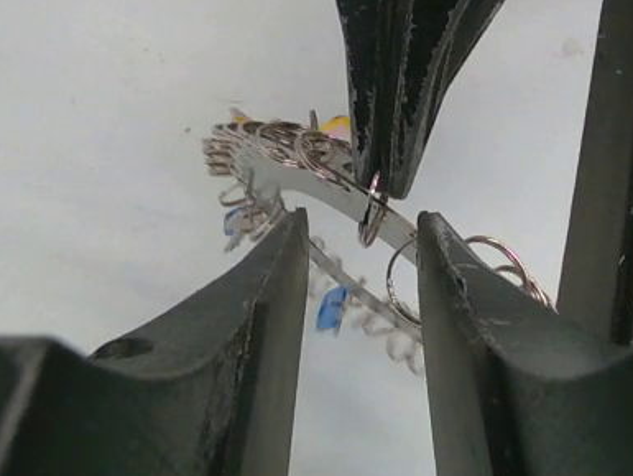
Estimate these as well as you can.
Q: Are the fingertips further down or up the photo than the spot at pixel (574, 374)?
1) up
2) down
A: 1) up
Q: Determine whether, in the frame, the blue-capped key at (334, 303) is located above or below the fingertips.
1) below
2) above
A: 1) below
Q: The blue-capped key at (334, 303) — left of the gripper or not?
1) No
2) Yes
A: 2) Yes
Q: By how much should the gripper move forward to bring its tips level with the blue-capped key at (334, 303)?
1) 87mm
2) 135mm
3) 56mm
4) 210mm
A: 1) 87mm
